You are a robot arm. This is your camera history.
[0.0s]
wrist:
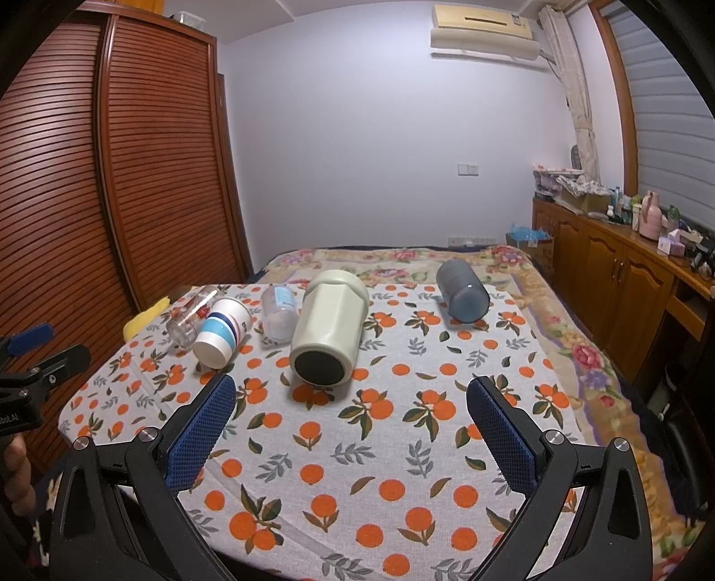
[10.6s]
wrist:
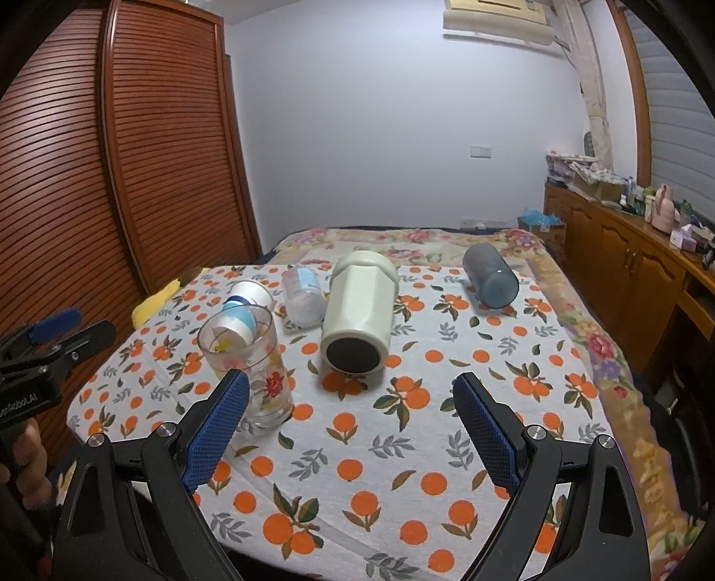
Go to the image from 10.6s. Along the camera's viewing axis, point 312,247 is 135.3 cm out.
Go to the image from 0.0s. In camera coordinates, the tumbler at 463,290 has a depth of 37.0 cm.
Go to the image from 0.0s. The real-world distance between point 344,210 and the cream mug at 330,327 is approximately 207.3 cm.
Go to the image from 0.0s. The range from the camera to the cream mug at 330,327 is 28.7 cm.
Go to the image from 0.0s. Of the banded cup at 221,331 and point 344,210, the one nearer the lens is the banded cup at 221,331.
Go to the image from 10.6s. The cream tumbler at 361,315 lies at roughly 26.8 cm from the camera.
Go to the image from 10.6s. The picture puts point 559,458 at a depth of 5.2 cm.
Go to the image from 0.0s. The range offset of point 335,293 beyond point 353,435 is 9.4 cm.
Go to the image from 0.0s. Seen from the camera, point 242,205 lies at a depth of 230.9 cm.
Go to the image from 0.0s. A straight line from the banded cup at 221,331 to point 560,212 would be 207.7 cm long.
